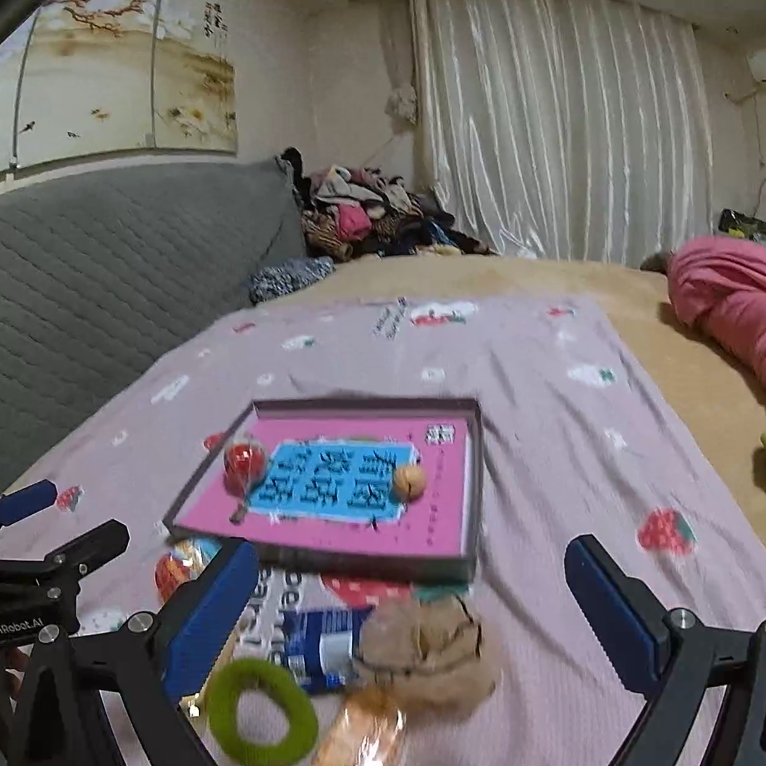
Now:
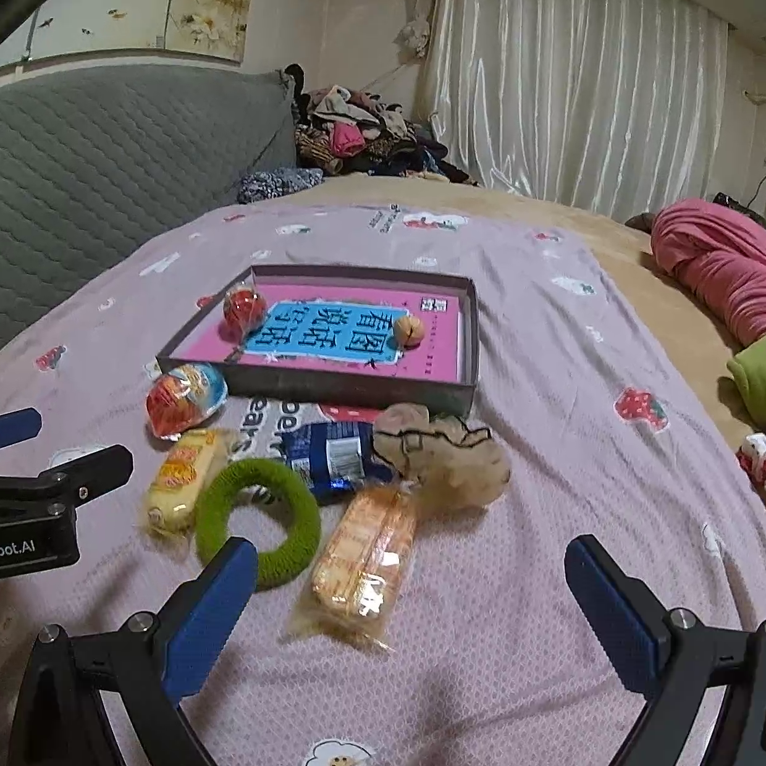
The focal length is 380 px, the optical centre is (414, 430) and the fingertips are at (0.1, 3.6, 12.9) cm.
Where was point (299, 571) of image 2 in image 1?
[300, 758]
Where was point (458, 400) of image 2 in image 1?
[459, 570]
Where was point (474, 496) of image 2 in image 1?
[461, 702]
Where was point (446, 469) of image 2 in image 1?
[432, 673]
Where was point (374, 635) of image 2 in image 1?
out of view
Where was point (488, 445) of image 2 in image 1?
[476, 645]
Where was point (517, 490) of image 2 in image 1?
[516, 672]
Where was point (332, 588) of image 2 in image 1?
out of view
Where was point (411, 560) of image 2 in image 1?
[402, 753]
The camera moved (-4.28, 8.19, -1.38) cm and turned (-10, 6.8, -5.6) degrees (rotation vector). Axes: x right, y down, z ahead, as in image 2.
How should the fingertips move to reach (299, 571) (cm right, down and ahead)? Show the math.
Same point in image 1: (300, 758)
Lens distortion: too large to triangulate
Depth by eye ≈ 18.6 cm
Right of the camera ≈ -6.1 cm
Down from the camera ≈ 7.5 cm
Offset = (right, down, depth) - fingertips = (-6.1, 7.5, 18.6) - (0.1, 3.6, 12.9) = (-6.2, 3.9, 5.7) cm
Between the fingers? no
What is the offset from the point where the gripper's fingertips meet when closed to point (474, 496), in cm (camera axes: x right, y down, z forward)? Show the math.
Same point in image 1: (461, 702)
Lens distortion: too large to triangulate
Depth by eye ≈ 20.8 cm
Right of the camera = (x - centre x) * depth / focal length = (474 - 414) * 20.8 / 380 = 3.3 cm
Down from the camera = (y - centre y) * depth / focal length = (496 - 430) * 20.8 / 380 = 3.6 cm
Offset = (right, down, depth) - fingertips = (3.3, 3.6, 20.8) - (0.1, 3.6, 12.9) = (3.2, 0.0, 7.9) cm
Between the fingers? no
